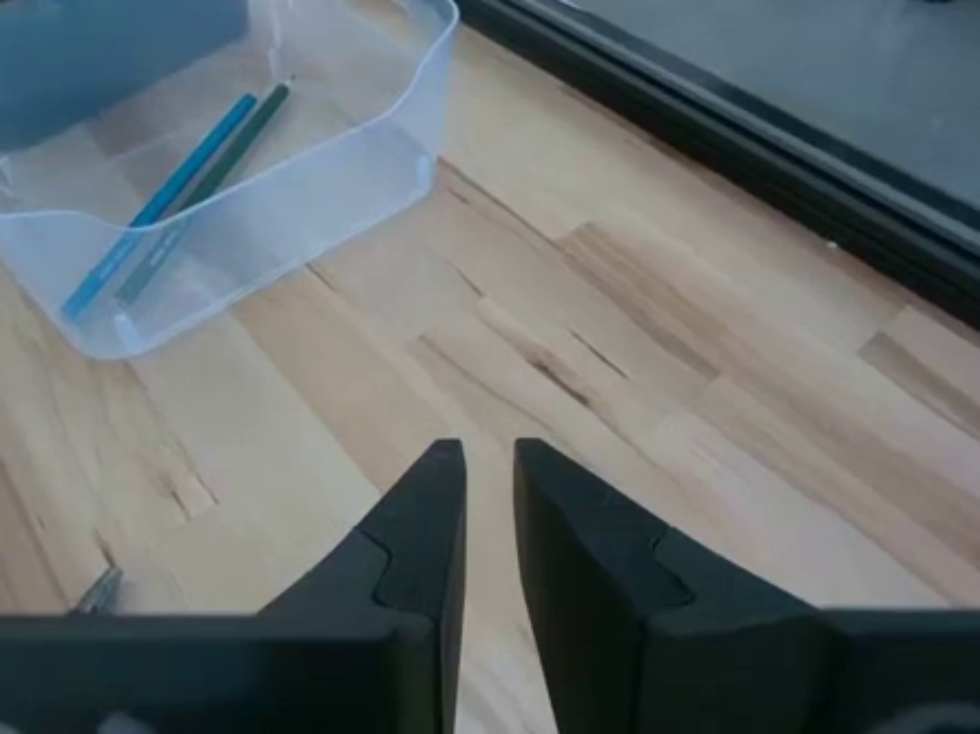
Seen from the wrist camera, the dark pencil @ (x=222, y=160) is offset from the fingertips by 10.5 centimeters left.
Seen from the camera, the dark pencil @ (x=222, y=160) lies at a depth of 34.2 centimeters.
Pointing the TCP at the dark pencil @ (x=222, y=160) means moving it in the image up.
